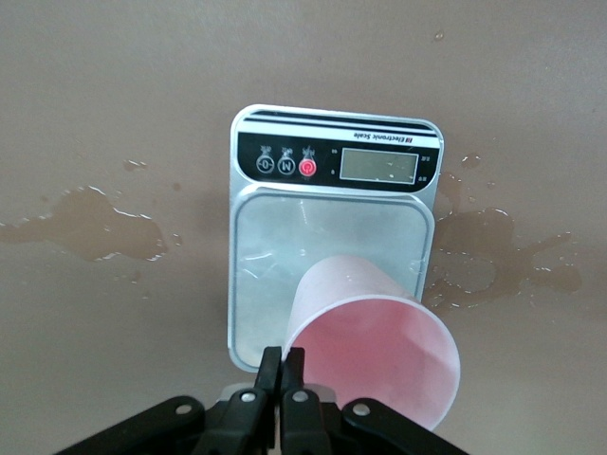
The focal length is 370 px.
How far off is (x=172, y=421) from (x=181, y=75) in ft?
0.730

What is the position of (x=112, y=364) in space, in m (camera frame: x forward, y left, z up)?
(0.320, 0.170, -0.117)

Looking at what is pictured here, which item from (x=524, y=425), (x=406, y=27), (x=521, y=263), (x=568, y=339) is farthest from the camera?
(x=524, y=425)

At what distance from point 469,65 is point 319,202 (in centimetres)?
14.6

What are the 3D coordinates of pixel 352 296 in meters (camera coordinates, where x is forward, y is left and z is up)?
(0.154, -0.019, -0.027)

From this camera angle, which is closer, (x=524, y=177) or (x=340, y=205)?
(x=340, y=205)

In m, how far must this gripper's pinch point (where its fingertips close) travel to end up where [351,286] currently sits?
0.049

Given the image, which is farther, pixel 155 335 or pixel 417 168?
pixel 155 335

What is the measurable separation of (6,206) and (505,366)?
1.461 feet

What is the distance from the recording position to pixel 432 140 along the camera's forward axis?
0.254 metres

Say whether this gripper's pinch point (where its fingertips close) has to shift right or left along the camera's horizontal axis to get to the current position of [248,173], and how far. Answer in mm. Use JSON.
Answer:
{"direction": "left", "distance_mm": 30}

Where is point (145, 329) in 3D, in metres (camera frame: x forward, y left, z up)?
(0.311, 0.137, -0.083)

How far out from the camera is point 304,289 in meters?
0.220

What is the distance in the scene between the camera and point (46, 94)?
0.248m

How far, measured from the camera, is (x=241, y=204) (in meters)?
0.250

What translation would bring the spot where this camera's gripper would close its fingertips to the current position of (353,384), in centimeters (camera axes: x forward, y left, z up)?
(3.5, -3.6, -2.1)

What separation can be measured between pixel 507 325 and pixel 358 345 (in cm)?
19.0

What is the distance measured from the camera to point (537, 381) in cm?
35.7

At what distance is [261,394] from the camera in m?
0.119

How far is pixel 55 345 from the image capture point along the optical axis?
12.24 inches

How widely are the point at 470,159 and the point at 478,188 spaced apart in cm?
2.4

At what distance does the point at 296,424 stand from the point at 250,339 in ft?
0.614

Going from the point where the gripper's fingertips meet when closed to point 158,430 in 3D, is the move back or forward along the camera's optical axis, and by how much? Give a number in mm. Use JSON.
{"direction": "back", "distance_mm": 65}

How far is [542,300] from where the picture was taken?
0.327 metres

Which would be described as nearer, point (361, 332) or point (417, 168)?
point (361, 332)

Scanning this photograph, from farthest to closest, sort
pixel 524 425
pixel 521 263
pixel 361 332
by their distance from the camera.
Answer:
pixel 524 425 > pixel 521 263 > pixel 361 332

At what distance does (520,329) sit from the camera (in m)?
0.335
